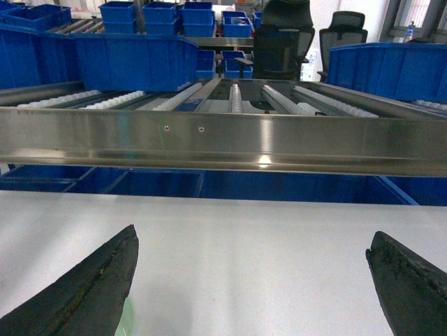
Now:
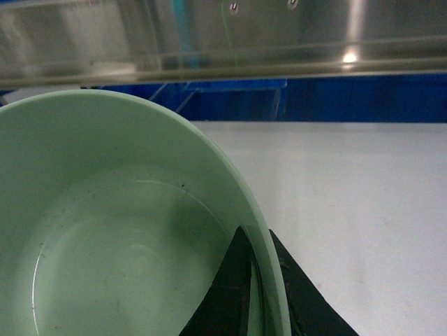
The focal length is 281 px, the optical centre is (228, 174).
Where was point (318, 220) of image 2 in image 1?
[211, 261]
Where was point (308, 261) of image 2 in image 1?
[203, 286]
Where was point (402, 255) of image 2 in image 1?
[260, 278]
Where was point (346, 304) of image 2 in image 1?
[225, 308]
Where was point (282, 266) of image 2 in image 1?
on the gripper
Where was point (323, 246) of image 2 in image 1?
[214, 276]
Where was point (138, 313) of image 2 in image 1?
hidden
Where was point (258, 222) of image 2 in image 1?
moved
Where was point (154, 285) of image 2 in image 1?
hidden
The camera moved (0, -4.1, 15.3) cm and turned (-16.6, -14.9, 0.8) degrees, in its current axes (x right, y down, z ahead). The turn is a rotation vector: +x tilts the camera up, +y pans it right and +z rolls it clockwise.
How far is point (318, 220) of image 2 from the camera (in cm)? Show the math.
Same point in image 1: (211, 261)
Lens distortion: small
With the camera's turn undone = (211, 261) rotated by (16.6, 14.9, -0.8) degrees = (285, 177)
Parallax in y = 177 − 220 = -43 px
Pixels from centre = 177 − 174 = 3 px
Depth = (focal length × move down − pixels from centre × move ahead) ÷ parallax = (281 × (-4.1) − 3 × 15.3) ÷ (-43) = (-1152.1 − 45.9) ÷ (-43) = -1198 ÷ (-43) = 27.9 cm
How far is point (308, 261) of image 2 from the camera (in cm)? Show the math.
Same point in image 1: (203, 286)
Lens distortion: small
With the camera's turn undone = (203, 286) rotated by (16.6, 14.9, -0.8) degrees = (277, 199)
Parallax in y = 199 − 261 = -62 px
Pixels from centre = 199 − 174 = 25 px
Depth = (focal length × move down − pixels from centre × move ahead) ÷ parallax = (281 × (-4.1) − 25 × 15.3) ÷ (-62) = (-1152.1 − 382.5) ÷ (-62) = -1534.6 ÷ (-62) = 24.8 cm
